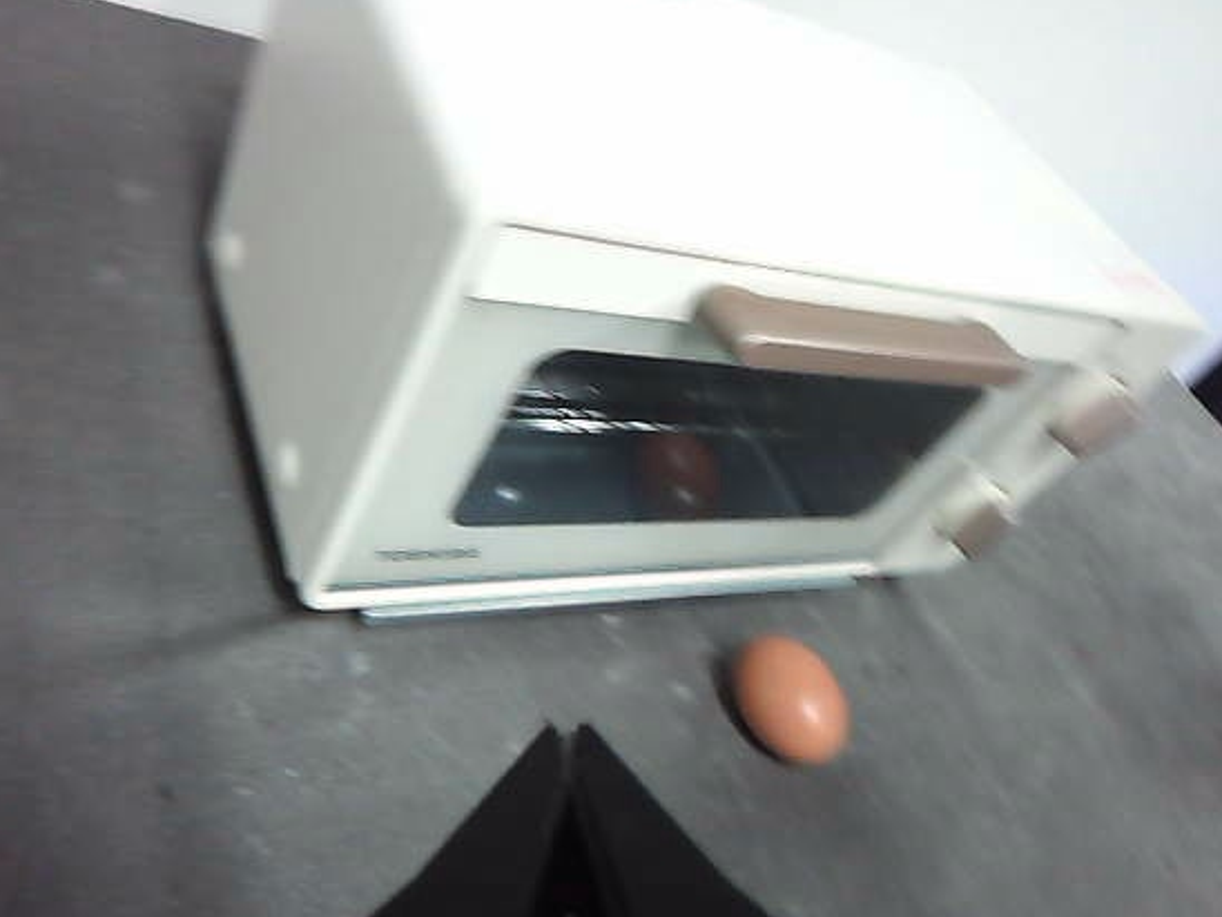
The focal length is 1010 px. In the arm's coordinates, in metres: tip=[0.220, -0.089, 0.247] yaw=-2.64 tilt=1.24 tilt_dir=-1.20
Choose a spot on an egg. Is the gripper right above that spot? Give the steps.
Egg: pixel (794, 701)
Where the gripper would land: below the picture
Offset right in the picture ~ 0.183 m
Offset up in the picture ~ 0.207 m
Picture right, in the arm's axes = (cos(yaw), sin(yaw)) = (cos(-2.64), sin(-2.64)) = (-0.877, -0.481)
Picture up, in the arm's axes = (-sin(yaw), cos(yaw)) = (0.481, -0.877)
Move = offset right * picture right + offset up * picture up = 0.183 * (-0.877, -0.481) + 0.207 * (0.481, -0.877) = (-0.061, -0.270) m
Goal = tip + move = (0.220, -0.089) + (-0.061, -0.270) = (0.159, -0.359) m
Length of the move = sqrt((-0.061)**2 + (-0.270)**2) = 0.277 m
Lined up (within 0.02 m)? 0.277 >= 0.02, so no
